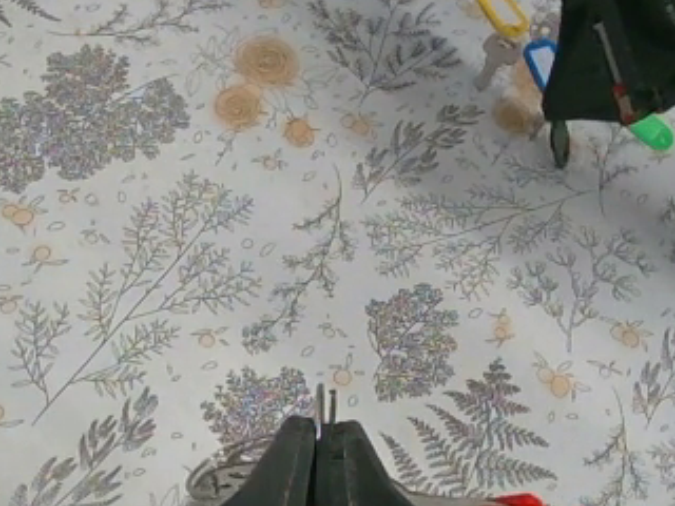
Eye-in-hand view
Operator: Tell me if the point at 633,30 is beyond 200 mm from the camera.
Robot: yep
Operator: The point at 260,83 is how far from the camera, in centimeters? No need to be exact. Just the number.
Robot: 51
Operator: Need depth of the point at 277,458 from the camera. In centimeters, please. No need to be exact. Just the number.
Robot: 12
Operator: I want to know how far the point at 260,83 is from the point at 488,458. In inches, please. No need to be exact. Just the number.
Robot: 10
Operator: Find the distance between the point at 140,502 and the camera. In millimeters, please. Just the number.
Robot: 370
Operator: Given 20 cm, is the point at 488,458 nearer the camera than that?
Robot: nope
